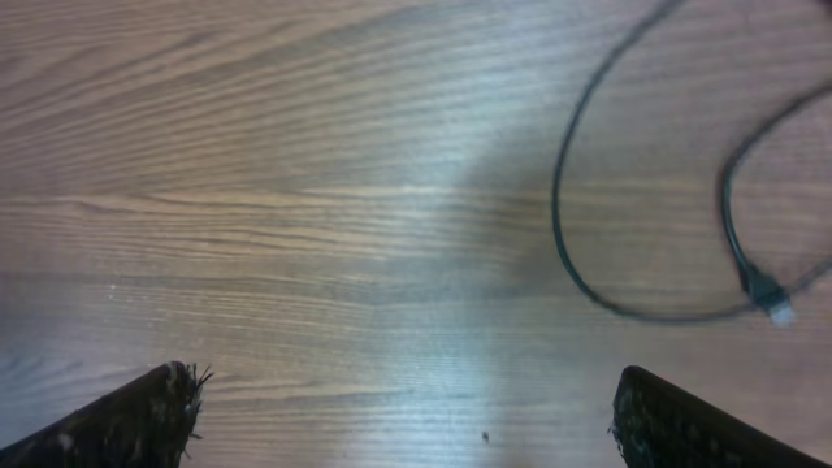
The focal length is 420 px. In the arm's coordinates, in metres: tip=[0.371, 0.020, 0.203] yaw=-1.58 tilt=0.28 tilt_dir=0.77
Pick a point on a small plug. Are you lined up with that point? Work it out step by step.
Small plug: at (767, 293)
Where the gripper would land: (473, 214)
Error right in the image ≈ 0.186 m
Error up in the image ≈ -0.040 m
Image right, in the arm's axes = (cos(yaw), sin(yaw)) = (cos(-1.58), sin(-1.58)) = (-0.009, -1.000)
Image up, in the arm's axes = (-sin(yaw), cos(yaw)) = (1.000, -0.009)
Move = error right · image right + error up · image up = 0.186 · (-0.009, -1.000) + (-0.040) · (1.000, -0.009) = (-0.042, -0.186) m
Goal = tip + move = (0.371, 0.020) + (-0.042, -0.186) = (0.329, -0.166) m
Distance to move = √((-0.042)² + (-0.186)²) = 0.191 m
Lined up (within 0.02 m)? 0.191 ≥ 0.02, so no
